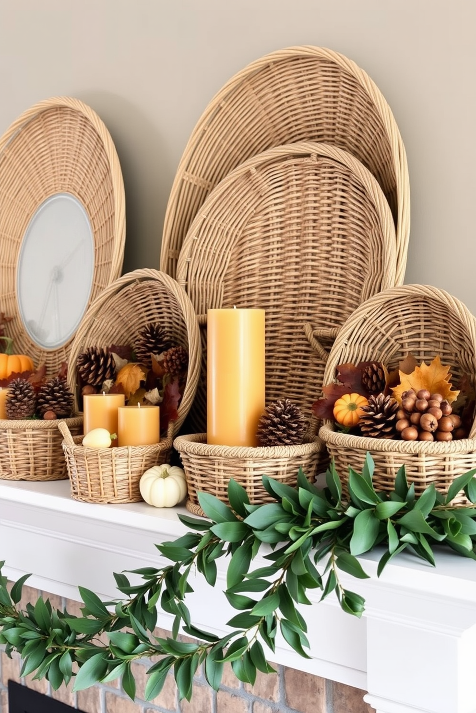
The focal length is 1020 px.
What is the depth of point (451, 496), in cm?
110.9
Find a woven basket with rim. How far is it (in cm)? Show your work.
Position in the image: (289, 274)
Edge pixels: (223, 497), (317, 146)
Size in the image = √((317 − 223)² + (497 − 146)²) = 363 px
Real size ≈ 50.0 cm
Distance from the camera = focal length × real size / size in the image = 1020 × 50.0 / 363 = 140.5 cm
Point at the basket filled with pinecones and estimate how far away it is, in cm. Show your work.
Position in the image: (136, 369)
Edge pixels: (103, 502), (157, 271)
Size in the image = √((157 − 103)² + (502 − 271)²) = 237 px
Real size ≈ 33.9 cm
Distance from the camera = focal length × real size / size in the image = 1020 × 33.9 / 237 = 145.9 cm
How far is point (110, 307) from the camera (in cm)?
151.9
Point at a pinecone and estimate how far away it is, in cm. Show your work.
Position in the image: (281, 424)
Edge pixels: (259, 442), (300, 409)
Size in the image = √((300 − 259)² + (442 − 409)²) = 53 px
Real size ≈ 6.4 cm
Distance from the camera = focal length × real size / size in the image = 1020 × 6.4 / 53 = 123.2 cm
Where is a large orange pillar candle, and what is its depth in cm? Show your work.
Position in the image: (235, 375)
Edge pixels: (232, 445), (235, 308)
Size in the image = √((235 − 232)² + (445 − 308)²) = 137 px
Real size ≈ 17.2 cm
Distance from the camera = focal length × real size / size in the image = 1020 × 17.2 / 137 = 128.1 cm
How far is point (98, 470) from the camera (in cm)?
133.2
